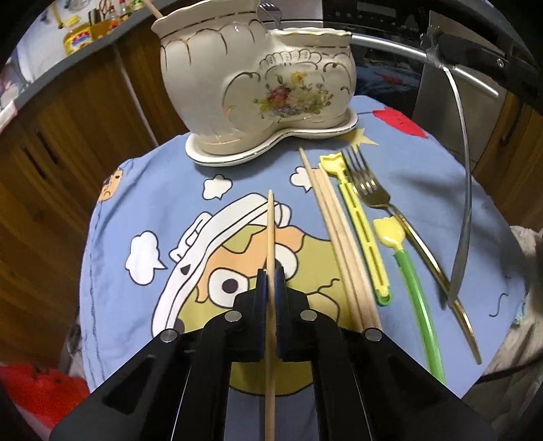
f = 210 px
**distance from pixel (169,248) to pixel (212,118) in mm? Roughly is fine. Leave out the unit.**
105

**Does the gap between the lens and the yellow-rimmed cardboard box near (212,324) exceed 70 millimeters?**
not in frame

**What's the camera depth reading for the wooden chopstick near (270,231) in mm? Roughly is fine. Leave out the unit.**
149

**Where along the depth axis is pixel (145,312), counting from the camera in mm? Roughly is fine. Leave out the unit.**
119

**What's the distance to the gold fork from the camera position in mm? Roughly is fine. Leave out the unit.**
159

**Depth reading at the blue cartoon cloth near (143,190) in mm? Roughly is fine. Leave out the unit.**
183

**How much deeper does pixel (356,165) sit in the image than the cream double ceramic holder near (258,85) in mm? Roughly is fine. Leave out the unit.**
52

